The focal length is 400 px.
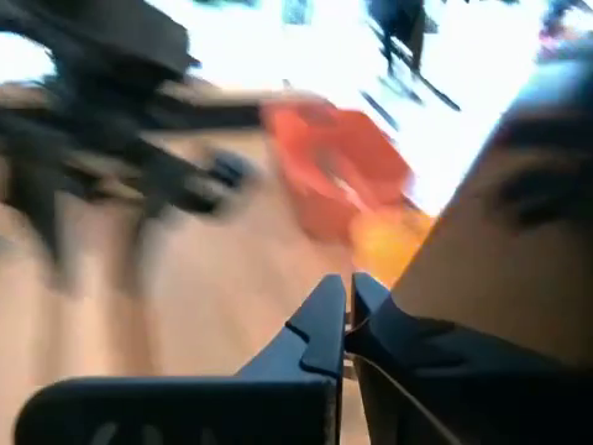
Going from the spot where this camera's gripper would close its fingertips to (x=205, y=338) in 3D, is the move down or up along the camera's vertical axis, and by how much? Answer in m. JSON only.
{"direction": "down", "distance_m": 0.085}

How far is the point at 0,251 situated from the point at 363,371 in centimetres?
43.3

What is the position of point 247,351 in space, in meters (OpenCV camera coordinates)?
(-0.043, 0.115, 0.357)

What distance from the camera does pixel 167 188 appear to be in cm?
23.2

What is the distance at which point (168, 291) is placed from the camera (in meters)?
0.39

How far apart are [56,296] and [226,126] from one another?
35.0 centimetres

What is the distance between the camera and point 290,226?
0.49 metres

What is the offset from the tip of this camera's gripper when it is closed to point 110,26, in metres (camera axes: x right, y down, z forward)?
(-0.104, -0.113, 0.087)

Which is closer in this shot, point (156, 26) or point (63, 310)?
point (156, 26)

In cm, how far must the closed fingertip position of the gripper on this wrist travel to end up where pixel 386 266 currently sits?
30.7

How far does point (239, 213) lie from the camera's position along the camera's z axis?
0.49 meters

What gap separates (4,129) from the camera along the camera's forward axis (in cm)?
18.5

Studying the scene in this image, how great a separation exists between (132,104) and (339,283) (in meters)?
0.19

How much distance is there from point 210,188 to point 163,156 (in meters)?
0.05

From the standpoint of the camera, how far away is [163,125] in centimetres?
58.8

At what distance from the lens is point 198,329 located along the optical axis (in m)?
0.37

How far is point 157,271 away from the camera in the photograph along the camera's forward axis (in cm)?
40.8

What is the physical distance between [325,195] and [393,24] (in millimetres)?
2927

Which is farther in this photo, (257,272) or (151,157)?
(257,272)

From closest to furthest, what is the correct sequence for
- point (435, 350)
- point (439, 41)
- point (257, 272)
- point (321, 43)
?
point (435, 350) → point (257, 272) → point (439, 41) → point (321, 43)

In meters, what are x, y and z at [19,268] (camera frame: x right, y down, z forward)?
(-0.263, 0.044, 0.384)

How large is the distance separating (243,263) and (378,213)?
6.31 inches

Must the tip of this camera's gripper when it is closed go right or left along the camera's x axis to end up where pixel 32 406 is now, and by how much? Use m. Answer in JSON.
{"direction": "left", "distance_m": 0.037}

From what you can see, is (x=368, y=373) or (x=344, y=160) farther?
(x=344, y=160)

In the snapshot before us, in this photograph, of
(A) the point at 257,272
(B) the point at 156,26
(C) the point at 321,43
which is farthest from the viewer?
(C) the point at 321,43

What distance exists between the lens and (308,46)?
3.16 metres

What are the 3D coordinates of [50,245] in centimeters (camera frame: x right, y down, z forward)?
(-11.3, 1.0, 18.5)
